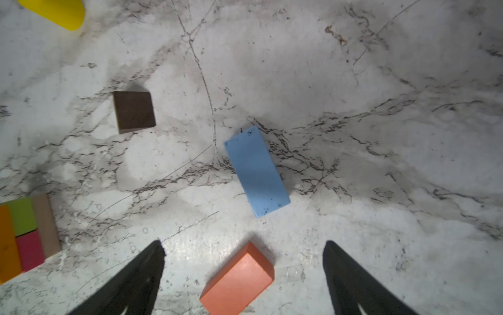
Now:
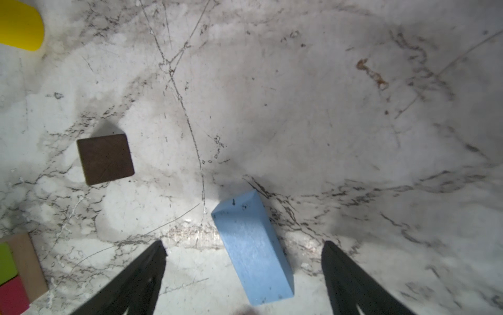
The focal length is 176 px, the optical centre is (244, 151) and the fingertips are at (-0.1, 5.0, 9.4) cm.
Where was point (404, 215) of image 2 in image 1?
[366, 135]
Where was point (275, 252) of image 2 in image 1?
[276, 171]
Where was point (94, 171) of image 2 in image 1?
[125, 118]
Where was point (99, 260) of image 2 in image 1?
[117, 210]
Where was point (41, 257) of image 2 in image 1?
[57, 217]
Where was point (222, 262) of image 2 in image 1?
[230, 194]
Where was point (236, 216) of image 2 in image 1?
[243, 142]
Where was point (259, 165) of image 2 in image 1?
[259, 108]
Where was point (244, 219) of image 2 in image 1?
[251, 144]
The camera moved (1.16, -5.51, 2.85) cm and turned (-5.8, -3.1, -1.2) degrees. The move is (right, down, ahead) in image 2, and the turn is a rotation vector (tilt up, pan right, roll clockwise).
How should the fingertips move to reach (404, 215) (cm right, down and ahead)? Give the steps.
In image 1: (366, 135)
Lens distortion: small
With the camera's turn undone = (366, 135) rotated by (5.8, 3.1, 1.2) degrees = (383, 119)
Parallax in y = 119 - 215 = -96 px
Pixels from centre = 119 - 151 = -32 px
Depth = (focal length · move down - pixels from centre · move ahead) / parallax = (176 · (-5.51) - (-32) · 2.85) / (-96) = (-969.76 - (-91.2)) / (-96) = -878.56 / (-96) = 9.2 cm
Right of the camera ≈ 8.4 cm
Down from the camera ≈ 3.1 cm
From the fingertips = (right, down, depth) - fingertips = (8.4, 3.1, 9.2) - (-0.1, 5.0, 9.4) = (8.5, -1.9, -0.2) cm
Between the fingers? no
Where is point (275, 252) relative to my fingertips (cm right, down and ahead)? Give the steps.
In image 1: (276, 171)
Lens distortion: small
With the camera's turn undone = (276, 171) rotated by (5.8, 3.1, 1.2) degrees = (285, 154)
Parallax in y = 154 - 252 = -98 px
Pixels from centre = 154 - 151 = 3 px
Depth = (focal length · move down - pixels from centre · move ahead) / parallax = (176 · (-5.51) - 3 · 2.85) / (-98) = (-969.76 - 8.55) / (-98) = -978.31 / (-98) = 10.0 cm
Right of the camera ≈ 1.8 cm
Down from the camera ≈ 5.4 cm
From the fingertips = (right, down, depth) - fingertips = (1.8, 5.4, 10.0) - (-0.1, 5.0, 9.4) = (1.9, 0.4, 0.6) cm
Between the fingers? yes
